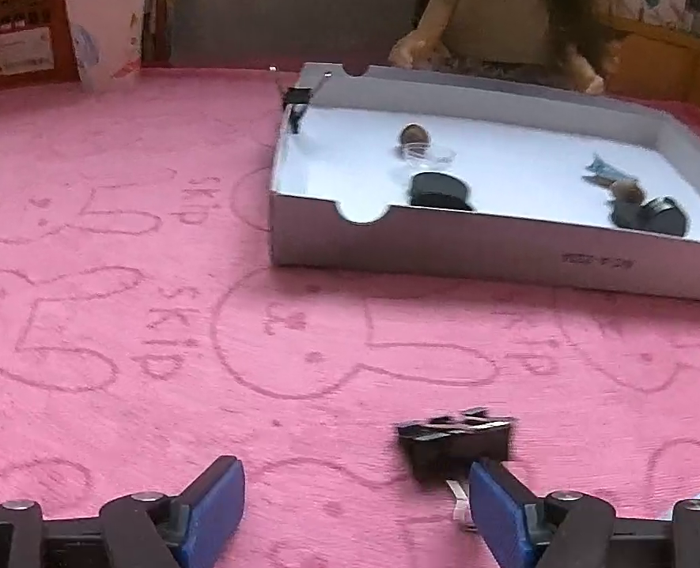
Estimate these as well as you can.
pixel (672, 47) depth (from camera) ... 537 millimetres
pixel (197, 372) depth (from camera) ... 207 millimetres
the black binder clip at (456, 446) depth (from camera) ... 170 millimetres
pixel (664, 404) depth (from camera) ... 210 millimetres
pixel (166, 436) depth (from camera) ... 182 millimetres
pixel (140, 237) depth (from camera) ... 277 millimetres
